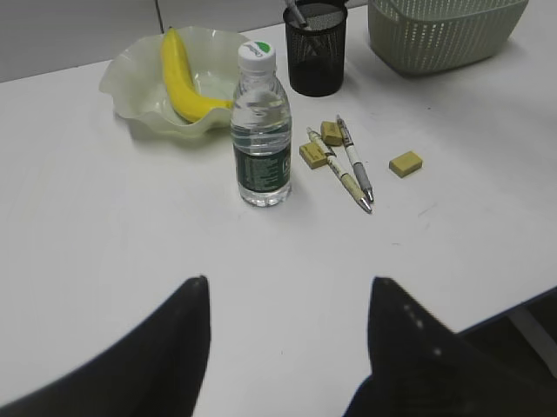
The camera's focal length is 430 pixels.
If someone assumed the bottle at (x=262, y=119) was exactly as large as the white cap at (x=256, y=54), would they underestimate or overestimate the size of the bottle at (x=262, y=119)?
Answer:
underestimate
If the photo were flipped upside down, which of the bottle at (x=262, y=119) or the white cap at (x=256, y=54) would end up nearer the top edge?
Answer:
the bottle
